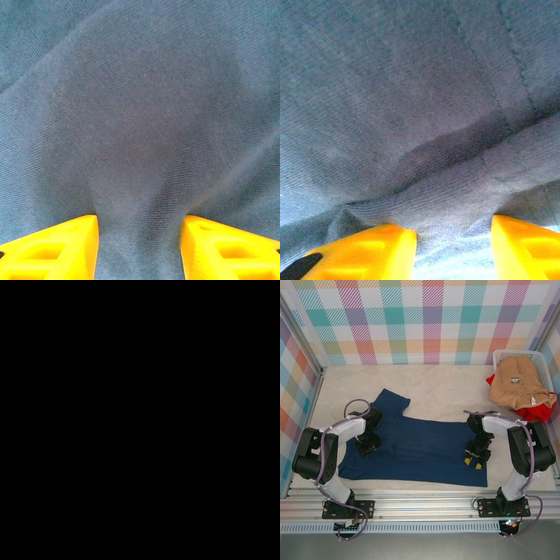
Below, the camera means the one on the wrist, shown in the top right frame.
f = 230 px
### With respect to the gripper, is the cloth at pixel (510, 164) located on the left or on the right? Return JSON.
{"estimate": "right"}

